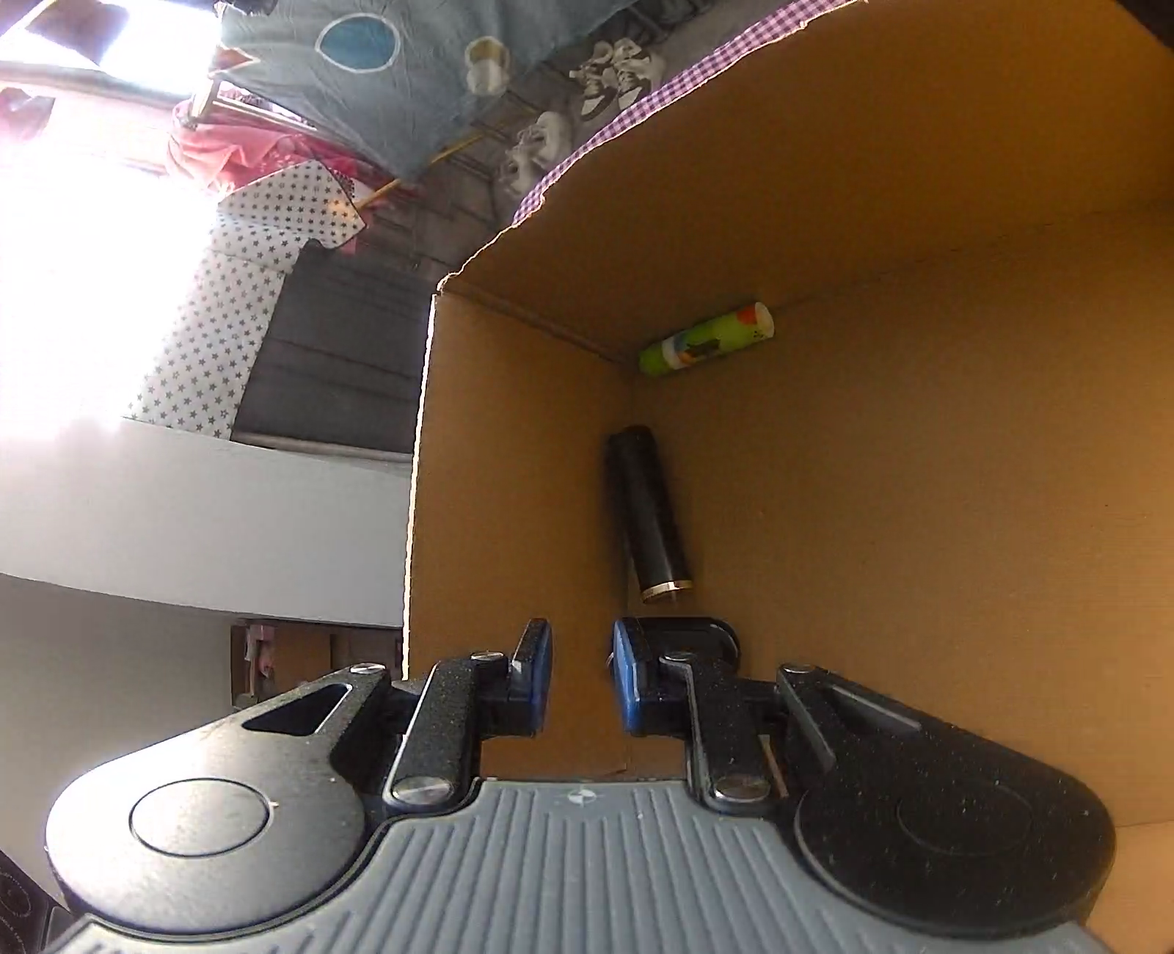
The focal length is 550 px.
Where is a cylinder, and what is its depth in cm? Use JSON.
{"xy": [650, 514], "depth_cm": 22.0}
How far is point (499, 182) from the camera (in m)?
1.367
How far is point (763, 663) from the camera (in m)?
0.187
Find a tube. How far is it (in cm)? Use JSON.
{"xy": [704, 340], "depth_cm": 21.5}
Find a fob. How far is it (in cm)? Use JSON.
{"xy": [708, 635], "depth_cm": 19.6}
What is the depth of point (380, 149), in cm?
123.1
